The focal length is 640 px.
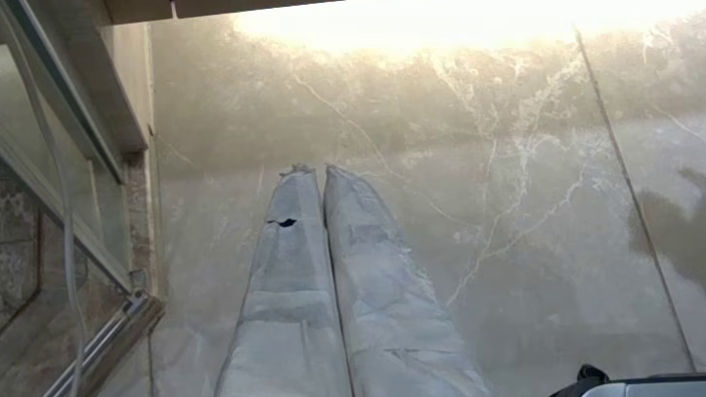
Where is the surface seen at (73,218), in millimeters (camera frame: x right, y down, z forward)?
(-209, 15, 443)

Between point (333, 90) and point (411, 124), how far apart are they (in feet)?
0.351

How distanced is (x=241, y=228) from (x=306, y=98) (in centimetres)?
19.4

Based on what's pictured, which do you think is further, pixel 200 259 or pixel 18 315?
pixel 200 259

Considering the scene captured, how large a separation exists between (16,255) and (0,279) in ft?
0.099

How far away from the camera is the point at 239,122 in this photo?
0.782m

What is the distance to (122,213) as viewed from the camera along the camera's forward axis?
26.10 inches

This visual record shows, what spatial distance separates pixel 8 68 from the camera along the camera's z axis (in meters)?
0.370

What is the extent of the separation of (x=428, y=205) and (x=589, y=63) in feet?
0.986

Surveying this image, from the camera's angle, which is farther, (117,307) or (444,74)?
(444,74)

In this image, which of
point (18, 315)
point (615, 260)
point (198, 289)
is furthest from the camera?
point (615, 260)

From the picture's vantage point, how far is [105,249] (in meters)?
0.537

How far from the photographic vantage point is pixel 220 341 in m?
0.666

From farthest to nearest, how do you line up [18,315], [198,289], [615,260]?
[615,260] → [198,289] → [18,315]

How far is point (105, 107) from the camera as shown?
1.949 feet

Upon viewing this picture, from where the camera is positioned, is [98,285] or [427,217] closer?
[98,285]

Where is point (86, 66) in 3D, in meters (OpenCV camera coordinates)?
(-0.237, -0.117, 0.533)

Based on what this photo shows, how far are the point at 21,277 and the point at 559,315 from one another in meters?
0.594

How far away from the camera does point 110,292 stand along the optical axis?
62.3 centimetres

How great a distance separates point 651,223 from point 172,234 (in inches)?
22.07

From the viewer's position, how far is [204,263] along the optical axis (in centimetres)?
70.2

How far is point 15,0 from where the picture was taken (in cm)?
39.3

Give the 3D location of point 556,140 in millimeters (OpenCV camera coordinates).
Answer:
(244, -70, 822)
